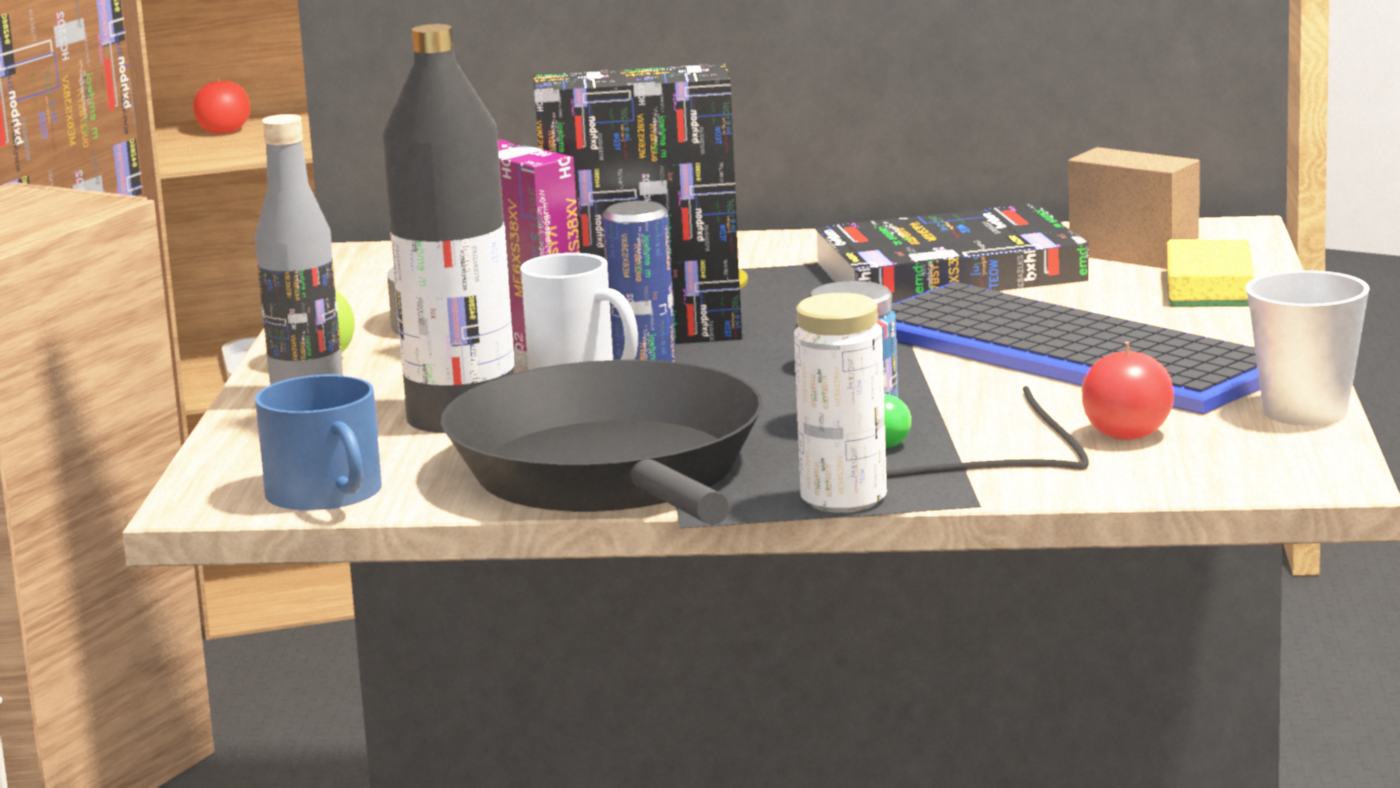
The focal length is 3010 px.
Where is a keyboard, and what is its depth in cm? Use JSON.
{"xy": [1071, 342], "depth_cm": 242.9}
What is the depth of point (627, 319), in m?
2.36
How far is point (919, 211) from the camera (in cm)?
288.7
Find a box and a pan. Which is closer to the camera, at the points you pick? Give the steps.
Box: at (1133, 204), depth ≈ 267.4 cm
Pan: at (606, 430), depth ≈ 231.8 cm
Depths: 231.8 < 267.4
Closer: pan
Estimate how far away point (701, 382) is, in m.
2.32
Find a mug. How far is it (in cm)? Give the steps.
Pixel: (318, 442)
Edges: (260, 447), (377, 437)
Apparent size = √((377 − 260)² + (447 − 437)²) = 117 px
Actual size ≈ 8.6 cm
Distance = focal length × actual size / apparent size = 3010 × 8.6 / 117 = 221.2 cm
